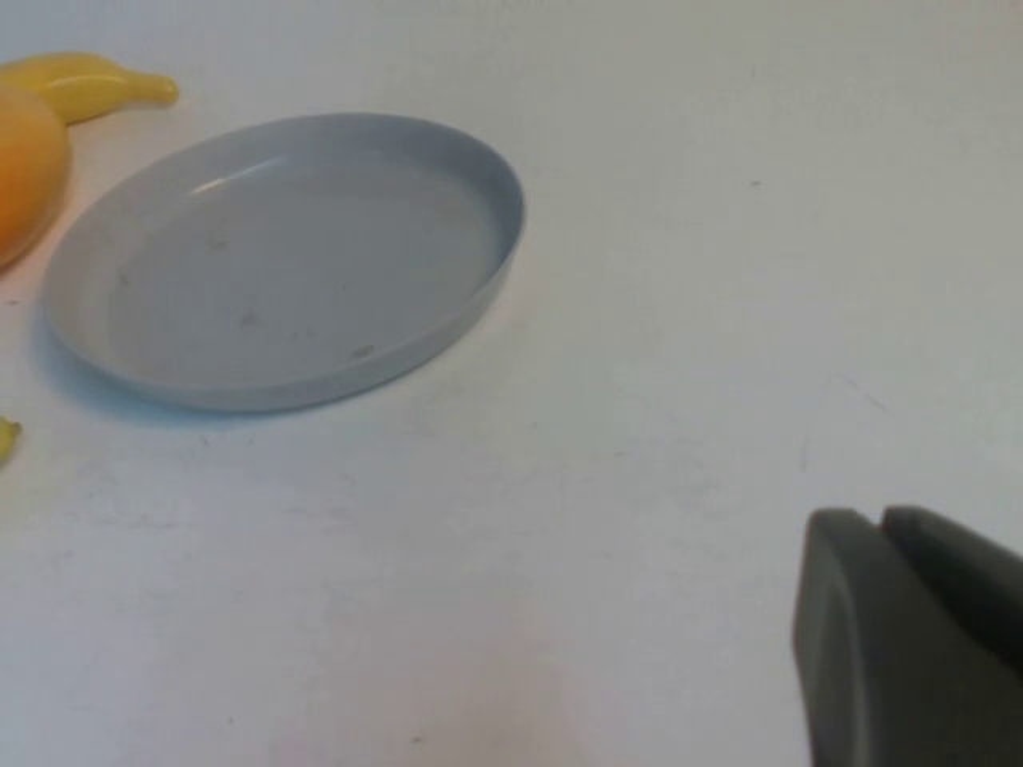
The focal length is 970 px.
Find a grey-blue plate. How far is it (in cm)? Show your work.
Location: (290, 258)
Opposite edges: (45, 326), (524, 206)
Size in pixels = √((524 - 45)² + (326 - 206)²) = 494 px
Physical size ≈ 18.4 cm
Depth = focal length × physical size / size in pixels = 970 × 18.4 / 494 = 36.1 cm
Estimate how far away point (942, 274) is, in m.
0.355
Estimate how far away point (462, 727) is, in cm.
24.1
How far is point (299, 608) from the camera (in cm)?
27.2
